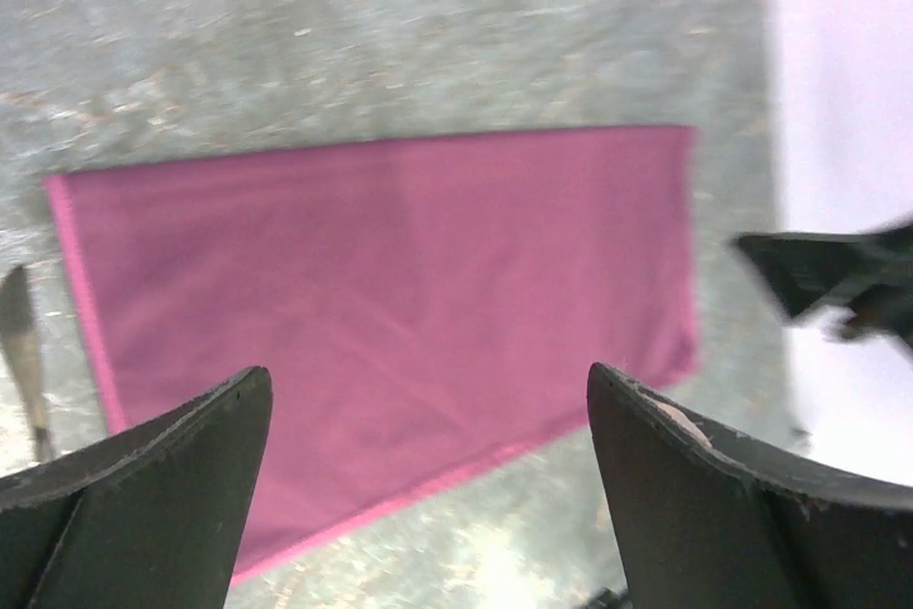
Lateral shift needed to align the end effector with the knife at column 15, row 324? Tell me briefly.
19.2 cm left or so.
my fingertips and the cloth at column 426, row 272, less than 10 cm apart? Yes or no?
no
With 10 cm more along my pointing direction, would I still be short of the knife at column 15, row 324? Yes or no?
no
